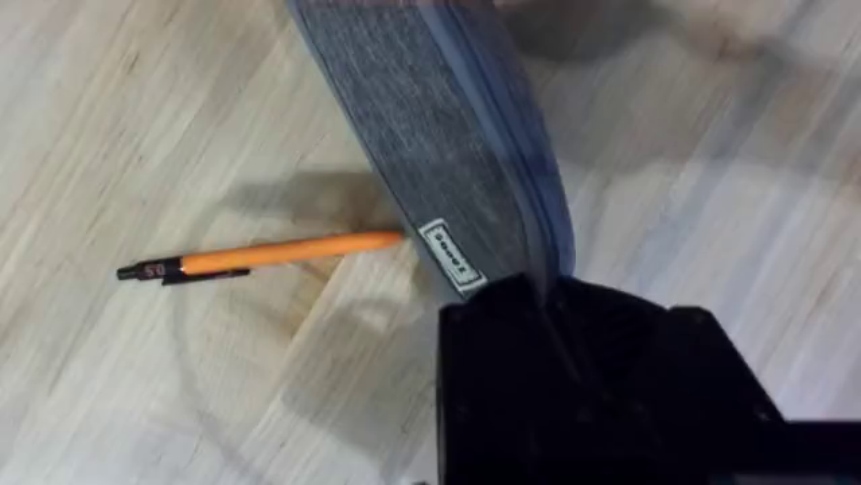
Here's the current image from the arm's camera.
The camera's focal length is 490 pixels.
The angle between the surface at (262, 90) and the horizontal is 0 deg.
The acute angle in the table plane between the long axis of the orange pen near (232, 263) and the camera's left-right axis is 7 deg.
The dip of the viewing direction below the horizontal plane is 85 deg.
